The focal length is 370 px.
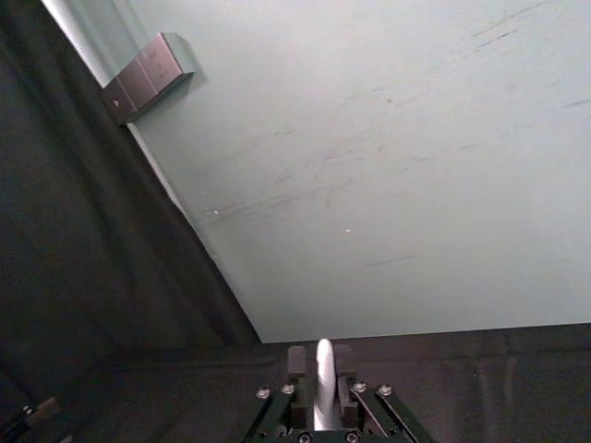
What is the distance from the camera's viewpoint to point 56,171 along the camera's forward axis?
0.832 metres

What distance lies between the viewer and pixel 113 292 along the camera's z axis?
2.934ft

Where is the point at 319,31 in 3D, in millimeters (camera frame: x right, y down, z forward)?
(42, -329, 626)

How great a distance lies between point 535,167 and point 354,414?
1.946 ft

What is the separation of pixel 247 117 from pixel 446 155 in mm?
402

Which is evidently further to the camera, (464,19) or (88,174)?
(88,174)

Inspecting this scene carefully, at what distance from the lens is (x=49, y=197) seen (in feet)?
2.695

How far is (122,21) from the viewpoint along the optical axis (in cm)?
78.8

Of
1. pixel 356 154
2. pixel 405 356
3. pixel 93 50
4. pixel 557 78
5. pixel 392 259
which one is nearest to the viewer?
pixel 405 356

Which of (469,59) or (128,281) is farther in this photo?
(128,281)

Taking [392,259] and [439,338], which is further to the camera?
[392,259]

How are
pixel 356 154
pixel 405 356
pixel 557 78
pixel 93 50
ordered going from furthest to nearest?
pixel 93 50 > pixel 356 154 > pixel 557 78 > pixel 405 356

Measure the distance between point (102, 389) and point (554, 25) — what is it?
97.5cm

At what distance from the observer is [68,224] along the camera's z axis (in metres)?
0.843

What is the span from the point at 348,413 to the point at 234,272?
2.923 feet

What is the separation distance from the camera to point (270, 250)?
2.966 feet

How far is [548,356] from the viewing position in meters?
0.330

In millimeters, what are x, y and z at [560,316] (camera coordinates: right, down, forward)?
(489, 173, 662)

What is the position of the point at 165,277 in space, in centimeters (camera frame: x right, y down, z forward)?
(-34.1, 14.7, 95.9)

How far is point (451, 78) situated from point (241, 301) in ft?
2.501

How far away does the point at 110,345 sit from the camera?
0.892m

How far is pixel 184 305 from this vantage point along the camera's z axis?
982 mm

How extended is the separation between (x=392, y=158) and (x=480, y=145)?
0.477ft
